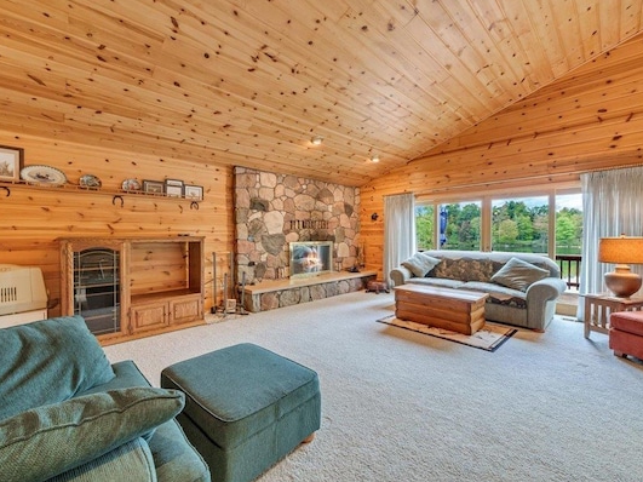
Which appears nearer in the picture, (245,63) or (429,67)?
(245,63)

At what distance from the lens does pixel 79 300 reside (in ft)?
10.6

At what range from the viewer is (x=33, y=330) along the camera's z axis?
1.51 metres

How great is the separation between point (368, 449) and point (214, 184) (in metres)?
4.09

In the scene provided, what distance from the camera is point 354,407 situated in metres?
2.15

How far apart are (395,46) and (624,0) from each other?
249 cm

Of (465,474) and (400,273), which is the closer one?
(465,474)

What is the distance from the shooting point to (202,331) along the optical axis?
377cm

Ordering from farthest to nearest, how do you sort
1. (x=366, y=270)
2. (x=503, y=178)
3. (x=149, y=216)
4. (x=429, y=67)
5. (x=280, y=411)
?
(x=366, y=270), (x=503, y=178), (x=149, y=216), (x=429, y=67), (x=280, y=411)

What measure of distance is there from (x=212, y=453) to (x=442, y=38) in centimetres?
381

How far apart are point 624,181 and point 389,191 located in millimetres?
3484

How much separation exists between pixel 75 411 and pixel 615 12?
5479 millimetres

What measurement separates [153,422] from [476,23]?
3.89m

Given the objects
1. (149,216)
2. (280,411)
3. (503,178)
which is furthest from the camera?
(503,178)

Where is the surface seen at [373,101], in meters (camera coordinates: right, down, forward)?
(0.65, -1.77, 3.83)

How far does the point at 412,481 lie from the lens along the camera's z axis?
1.54 m

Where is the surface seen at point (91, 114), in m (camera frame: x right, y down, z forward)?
(-2.39, -1.32, 3.10)

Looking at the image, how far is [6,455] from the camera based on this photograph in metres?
0.67

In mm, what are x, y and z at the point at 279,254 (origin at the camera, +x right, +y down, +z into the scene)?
(-771, 248, 5460)

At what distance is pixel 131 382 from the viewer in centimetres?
159

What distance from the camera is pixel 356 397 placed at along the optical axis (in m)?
2.27

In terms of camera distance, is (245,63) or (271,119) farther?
(271,119)

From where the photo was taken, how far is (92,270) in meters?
3.30
